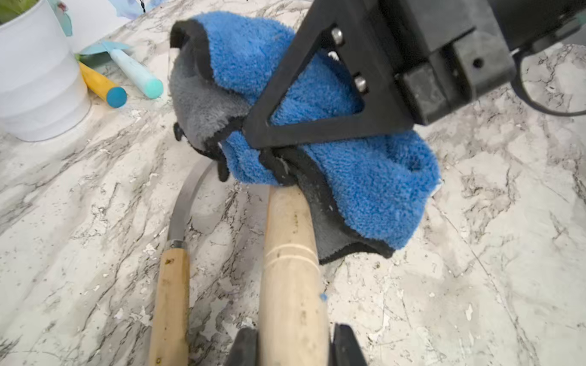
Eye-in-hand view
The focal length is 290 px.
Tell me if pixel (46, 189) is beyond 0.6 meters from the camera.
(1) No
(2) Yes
1
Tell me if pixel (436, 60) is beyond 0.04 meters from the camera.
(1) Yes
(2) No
1
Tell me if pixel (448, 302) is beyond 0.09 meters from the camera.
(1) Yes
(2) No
1
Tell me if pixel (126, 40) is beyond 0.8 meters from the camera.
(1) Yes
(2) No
2
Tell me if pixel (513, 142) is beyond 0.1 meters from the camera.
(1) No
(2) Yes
2
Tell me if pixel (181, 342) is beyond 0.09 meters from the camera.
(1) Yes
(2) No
1
